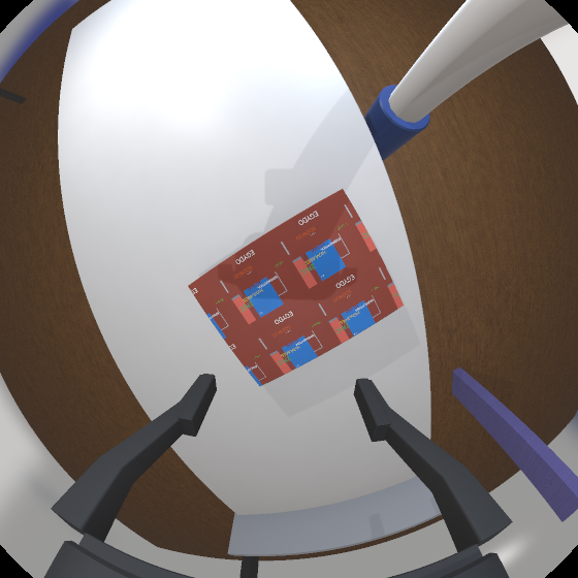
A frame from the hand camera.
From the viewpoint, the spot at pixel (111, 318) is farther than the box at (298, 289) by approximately 61 mm.
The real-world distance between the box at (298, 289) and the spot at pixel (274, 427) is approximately 279 mm.
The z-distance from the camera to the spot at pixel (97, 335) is 1272 mm.
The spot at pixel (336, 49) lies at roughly 906 mm from the camera.
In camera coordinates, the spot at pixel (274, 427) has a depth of 393 mm.
